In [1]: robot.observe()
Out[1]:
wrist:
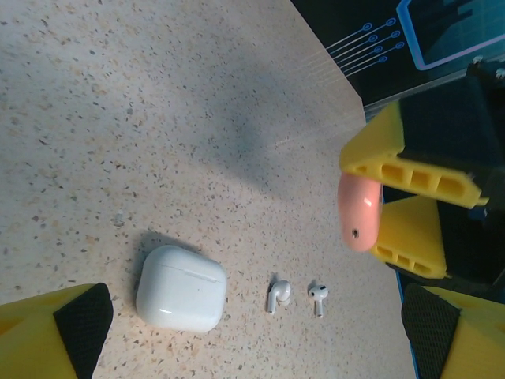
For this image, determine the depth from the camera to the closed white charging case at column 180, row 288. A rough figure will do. Roughly 168 mm.
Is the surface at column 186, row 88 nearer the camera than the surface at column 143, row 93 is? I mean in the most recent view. No.
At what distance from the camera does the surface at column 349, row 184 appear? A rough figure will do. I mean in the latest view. Roughly 158 mm.
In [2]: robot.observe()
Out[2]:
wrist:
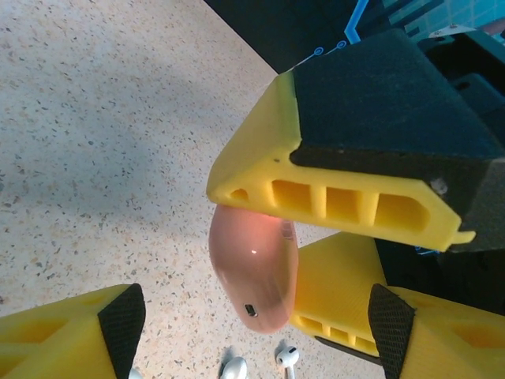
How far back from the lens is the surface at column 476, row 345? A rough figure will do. Roughly 66 mm.
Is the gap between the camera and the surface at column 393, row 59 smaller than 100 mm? Yes.
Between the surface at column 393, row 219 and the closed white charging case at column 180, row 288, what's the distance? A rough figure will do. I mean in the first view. Roughly 140 mm.
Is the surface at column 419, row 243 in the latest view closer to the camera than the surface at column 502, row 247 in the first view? Yes.
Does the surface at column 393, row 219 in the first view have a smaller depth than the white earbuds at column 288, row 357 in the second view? Yes.
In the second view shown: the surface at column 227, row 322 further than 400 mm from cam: No.
